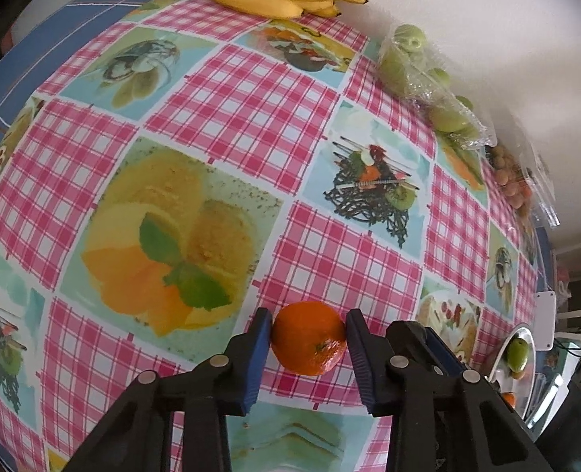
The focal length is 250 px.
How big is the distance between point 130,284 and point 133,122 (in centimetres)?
11.2

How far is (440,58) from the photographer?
9.47 inches

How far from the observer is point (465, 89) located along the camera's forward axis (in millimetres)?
264

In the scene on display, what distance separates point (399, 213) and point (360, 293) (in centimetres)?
7.9

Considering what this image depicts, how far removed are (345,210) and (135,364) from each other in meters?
0.170

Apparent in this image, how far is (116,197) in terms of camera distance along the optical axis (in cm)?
12.4

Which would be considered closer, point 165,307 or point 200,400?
point 200,400

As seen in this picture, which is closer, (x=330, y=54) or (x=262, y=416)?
(x=262, y=416)

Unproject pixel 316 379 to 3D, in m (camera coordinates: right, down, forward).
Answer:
(0.016, 0.091, 0.137)

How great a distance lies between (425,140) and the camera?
0.230 metres

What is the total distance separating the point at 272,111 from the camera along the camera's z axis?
0.570 ft

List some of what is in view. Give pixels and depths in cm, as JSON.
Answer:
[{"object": "checked tablecloth", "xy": [229, 99], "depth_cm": 16.5}, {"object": "small orange", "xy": [308, 338], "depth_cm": 10.4}]

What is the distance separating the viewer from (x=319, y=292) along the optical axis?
15.2cm

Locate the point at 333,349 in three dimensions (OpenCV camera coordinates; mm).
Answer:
(20, 53, 106)

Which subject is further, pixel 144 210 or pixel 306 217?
pixel 306 217

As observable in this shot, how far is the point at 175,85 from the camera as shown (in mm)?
153

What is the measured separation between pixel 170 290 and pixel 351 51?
0.321m

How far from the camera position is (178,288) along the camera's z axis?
0.413ft
